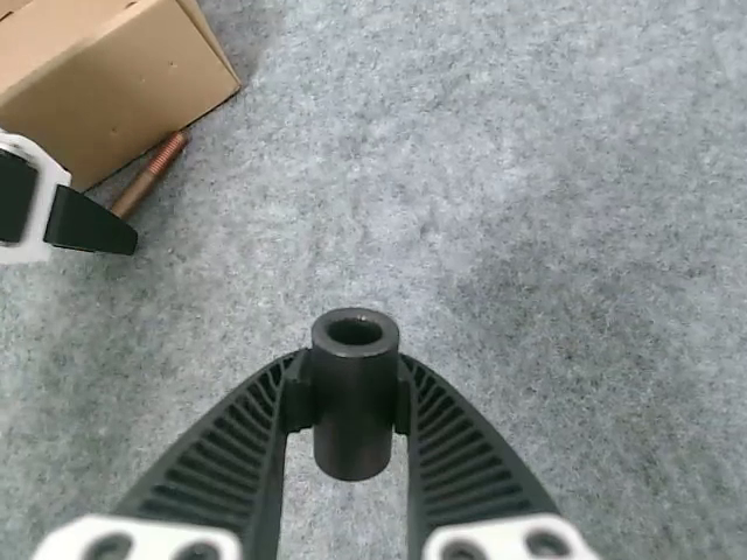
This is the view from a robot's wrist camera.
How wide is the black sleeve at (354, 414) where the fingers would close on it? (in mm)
26 mm
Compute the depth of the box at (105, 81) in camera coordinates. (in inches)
9.6 in
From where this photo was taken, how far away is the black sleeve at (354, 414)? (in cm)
11.7 cm
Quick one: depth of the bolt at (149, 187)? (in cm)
28.2 cm
